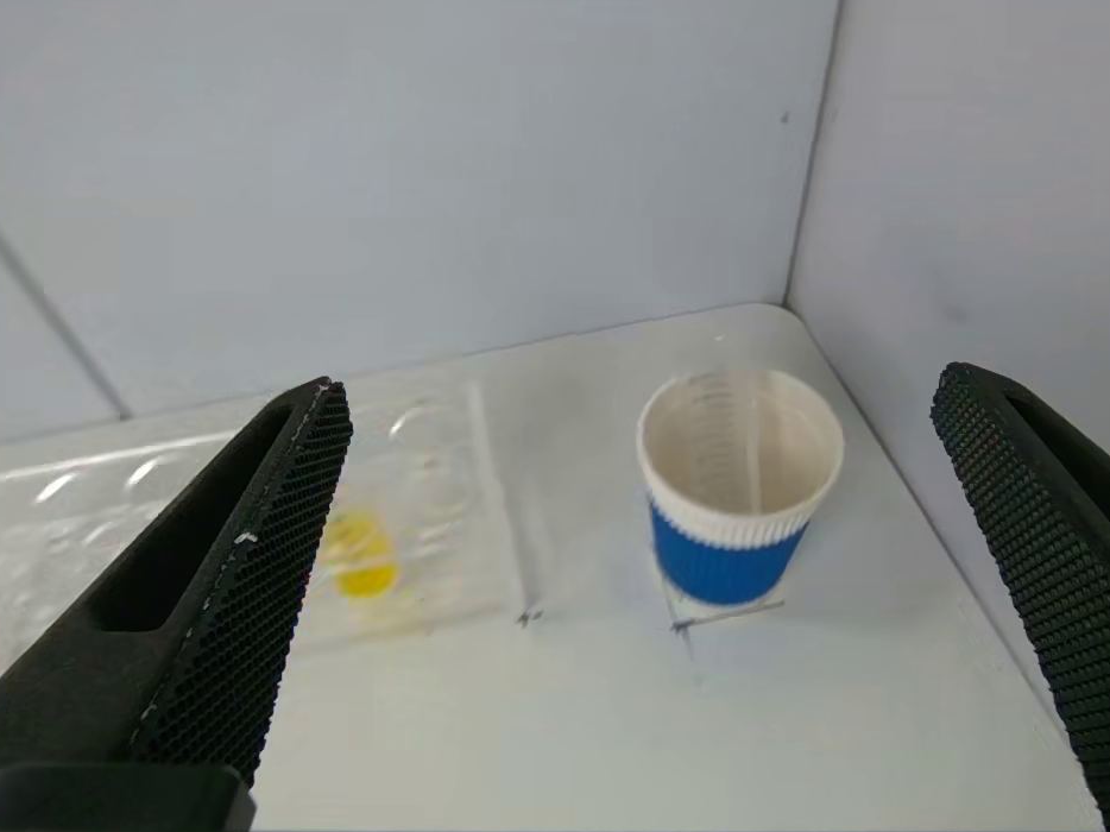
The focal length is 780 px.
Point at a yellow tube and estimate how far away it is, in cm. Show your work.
Position in the image: (365, 561)
Endpoints: (344, 512), (371, 598)
Size in pixels = sqrt((371 - 344)^2 + (598 - 512)^2) = 90 px
Actual size ≈ 3.8 cm
Distance = focal length * actual size / size in pixels = 780 * 3.8 / 90 = 32.9 cm
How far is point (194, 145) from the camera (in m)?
0.339
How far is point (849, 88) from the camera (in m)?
0.368
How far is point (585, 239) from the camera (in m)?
0.423
